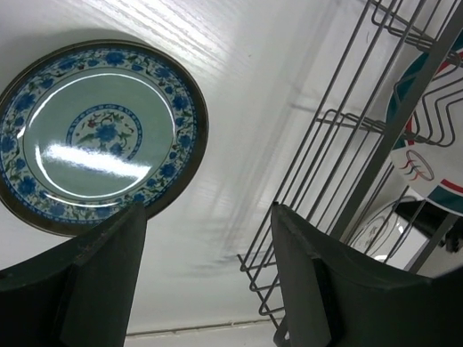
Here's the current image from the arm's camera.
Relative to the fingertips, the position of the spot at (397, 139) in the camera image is higher.
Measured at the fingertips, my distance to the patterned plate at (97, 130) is 131 mm.
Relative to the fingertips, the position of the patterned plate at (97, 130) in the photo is higher.
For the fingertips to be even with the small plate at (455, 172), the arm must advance 149 mm.
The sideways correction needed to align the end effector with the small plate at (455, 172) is 257 mm to the right.
